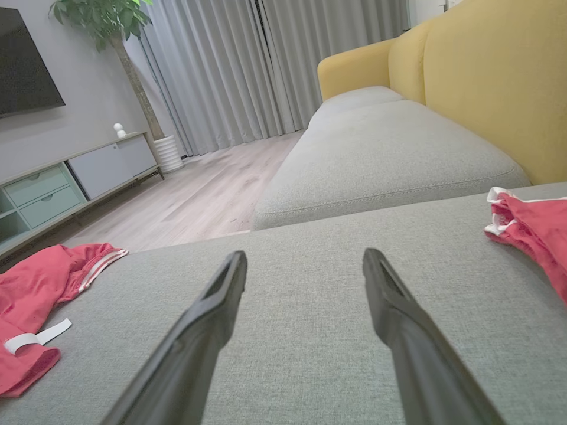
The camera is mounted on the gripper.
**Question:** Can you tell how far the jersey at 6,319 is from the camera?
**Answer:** 34.8 cm, roughly.

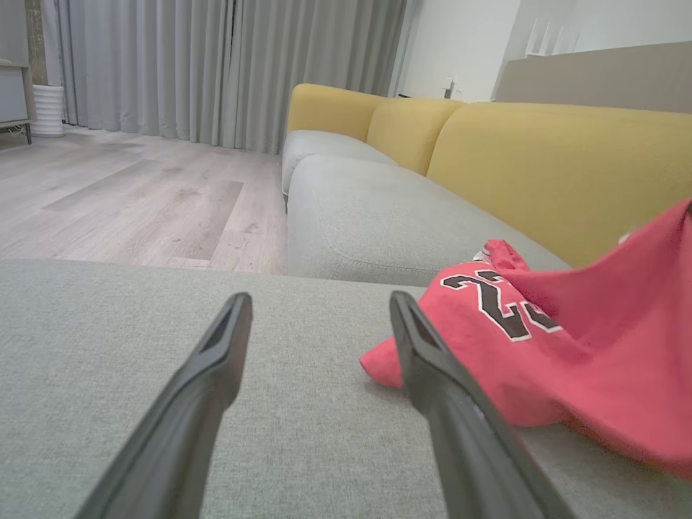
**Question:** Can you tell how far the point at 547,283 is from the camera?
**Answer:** 29.2 cm, roughly.

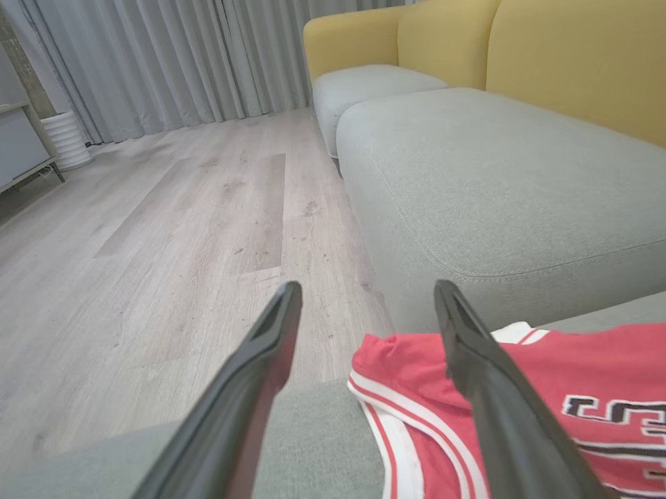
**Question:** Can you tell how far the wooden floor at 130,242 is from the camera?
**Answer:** 139.9 cm, roughly.

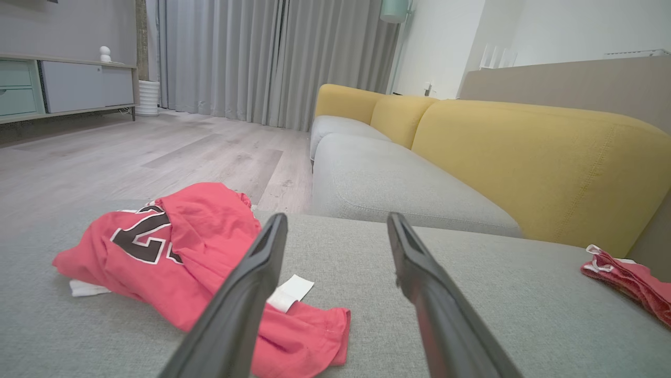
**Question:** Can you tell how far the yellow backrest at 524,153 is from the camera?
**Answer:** 80.4 cm, roughly.

